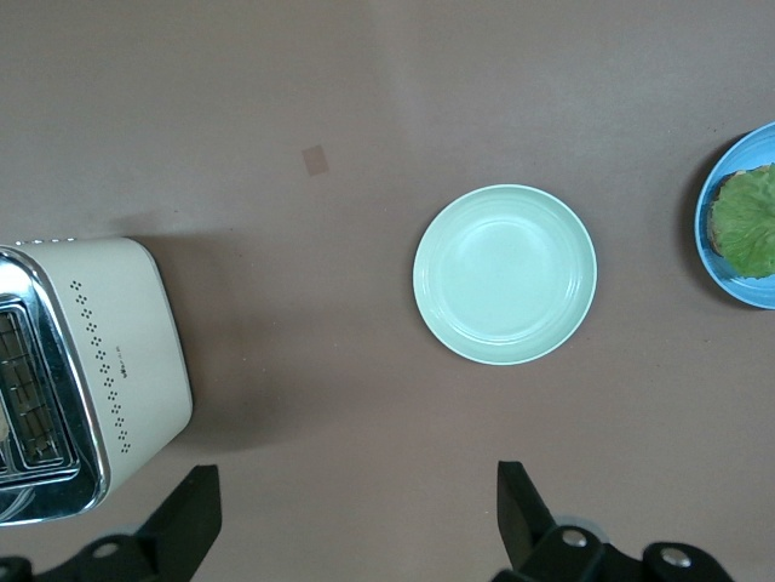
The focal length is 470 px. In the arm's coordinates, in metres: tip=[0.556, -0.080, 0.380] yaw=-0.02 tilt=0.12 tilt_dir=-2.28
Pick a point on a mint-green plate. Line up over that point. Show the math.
Mint-green plate: at (504, 261)
Going straight down, the gripper lands at: (408, 288)
Error right in the image ≈ 0.108 m
Error up in the image ≈ 0.031 m
Image right, in the arm's axes = (cos(yaw), sin(yaw)) = (cos(-0.02), sin(-0.02)) = (1.000, -0.020)
Image up, in the arm's axes = (-sin(yaw), cos(yaw)) = (0.020, 1.000)
Move = error right * image right + error up * image up = 0.108 * (1.000, -0.020) + 0.031 * (0.020, 1.000) = (0.109, 0.029) m
New position = tip + move = (0.556, -0.080) + (0.109, 0.029) = (0.665, -0.051) m
Length of the move = sqrt(0.109^2 + 0.029^2) = 0.113 m
Lined up to begin with (within 0.02 m)? 0.113 >= 0.02, so no
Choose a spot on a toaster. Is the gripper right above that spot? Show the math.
Toaster: at (95, 393)
Going straight down, the gripper lands at: (408, 288)
Error right in the image ≈ -0.271 m
Error up in the image ≈ -0.062 m
Image right, in the arm's axes = (cos(yaw), sin(yaw)) = (cos(-0.02), sin(-0.02)) = (1.000, -0.020)
Image up, in the arm's axes = (-sin(yaw), cos(yaw)) = (0.020, 1.000)
Move = error right * image right + error up * image up = -0.271 * (1.000, -0.020) + (-0.062) * (0.020, 1.000) = (-0.272, -0.057) m
New position = tip + move = (0.556, -0.080) + (-0.272, -0.057) = (0.284, -0.137) m
Length of the move = sqrt((-0.272)^2 + (-0.057)^2) = 0.278 m
Lined up (within 0.02 m)? 0.278 >= 0.02, so no
